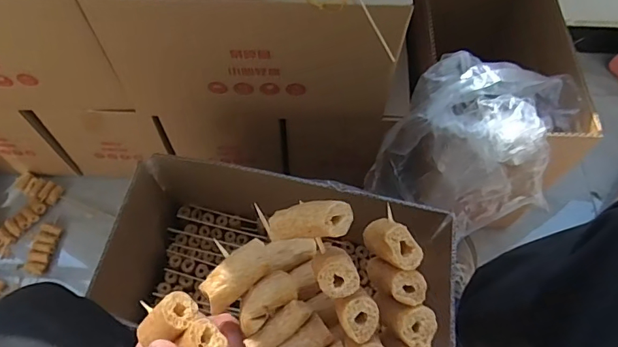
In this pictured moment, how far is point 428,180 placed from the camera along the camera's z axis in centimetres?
64.8

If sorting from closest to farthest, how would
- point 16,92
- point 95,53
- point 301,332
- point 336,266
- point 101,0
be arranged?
point 336,266
point 301,332
point 101,0
point 95,53
point 16,92

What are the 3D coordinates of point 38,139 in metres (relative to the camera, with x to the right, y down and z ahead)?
(-0.475, -0.060, 0.779)

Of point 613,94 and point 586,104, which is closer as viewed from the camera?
point 586,104

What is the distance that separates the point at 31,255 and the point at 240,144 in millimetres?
429

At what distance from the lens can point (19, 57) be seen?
576 millimetres

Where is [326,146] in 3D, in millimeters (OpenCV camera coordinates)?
(30, -48, 797)

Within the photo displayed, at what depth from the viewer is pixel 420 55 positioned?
71.0 cm

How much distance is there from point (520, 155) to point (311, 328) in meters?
0.439

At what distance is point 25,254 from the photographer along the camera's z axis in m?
0.815

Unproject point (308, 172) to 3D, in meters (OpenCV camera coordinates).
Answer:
(-0.002, -0.003, 0.830)

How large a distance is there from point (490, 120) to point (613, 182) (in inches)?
20.41

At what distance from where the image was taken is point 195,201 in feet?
2.145

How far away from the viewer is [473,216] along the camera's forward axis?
2.084 feet

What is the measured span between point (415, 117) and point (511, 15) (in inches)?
16.06

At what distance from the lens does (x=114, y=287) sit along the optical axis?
0.523 metres

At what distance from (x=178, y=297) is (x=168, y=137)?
0.572 m

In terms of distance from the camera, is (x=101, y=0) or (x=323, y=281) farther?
(x=101, y=0)

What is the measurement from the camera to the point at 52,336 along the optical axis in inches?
15.06

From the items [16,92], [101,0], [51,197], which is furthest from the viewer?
[51,197]

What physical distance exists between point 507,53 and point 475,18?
9.2cm

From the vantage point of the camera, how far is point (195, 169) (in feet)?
1.877

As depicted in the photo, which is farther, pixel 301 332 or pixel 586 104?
pixel 586 104
